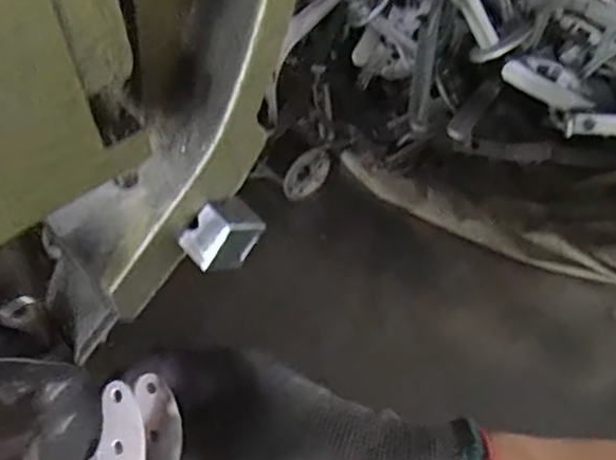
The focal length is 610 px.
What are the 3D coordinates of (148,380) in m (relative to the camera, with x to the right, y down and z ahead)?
(-0.056, 0.053, 0.217)

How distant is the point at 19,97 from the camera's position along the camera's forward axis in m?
0.130

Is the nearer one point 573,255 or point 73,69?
point 73,69

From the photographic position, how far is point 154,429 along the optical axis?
213 millimetres

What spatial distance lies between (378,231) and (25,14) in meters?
0.373

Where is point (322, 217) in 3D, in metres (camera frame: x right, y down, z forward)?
(0.011, -0.010, 0.471)

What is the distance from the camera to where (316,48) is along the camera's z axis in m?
0.490

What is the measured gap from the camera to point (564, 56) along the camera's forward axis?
0.480 meters

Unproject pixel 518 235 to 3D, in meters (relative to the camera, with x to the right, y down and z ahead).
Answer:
(0.149, 0.004, 0.435)

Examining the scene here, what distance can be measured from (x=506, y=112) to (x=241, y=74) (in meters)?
0.346

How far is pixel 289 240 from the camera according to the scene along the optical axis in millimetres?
458

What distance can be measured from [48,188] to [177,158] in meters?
0.054

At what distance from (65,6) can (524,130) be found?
16.14 inches

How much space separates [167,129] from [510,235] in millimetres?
304

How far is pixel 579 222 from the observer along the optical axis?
0.459 meters

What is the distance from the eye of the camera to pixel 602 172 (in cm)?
46.5

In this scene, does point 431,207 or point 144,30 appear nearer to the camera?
point 144,30

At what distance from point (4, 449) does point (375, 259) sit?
27.8cm

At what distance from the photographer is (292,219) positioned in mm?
467

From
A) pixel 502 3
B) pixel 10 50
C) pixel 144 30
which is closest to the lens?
pixel 10 50

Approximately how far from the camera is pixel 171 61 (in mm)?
190

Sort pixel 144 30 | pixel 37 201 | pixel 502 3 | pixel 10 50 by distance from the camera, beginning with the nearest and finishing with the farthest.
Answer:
pixel 10 50 < pixel 37 201 < pixel 144 30 < pixel 502 3

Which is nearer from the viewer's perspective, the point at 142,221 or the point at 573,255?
the point at 142,221
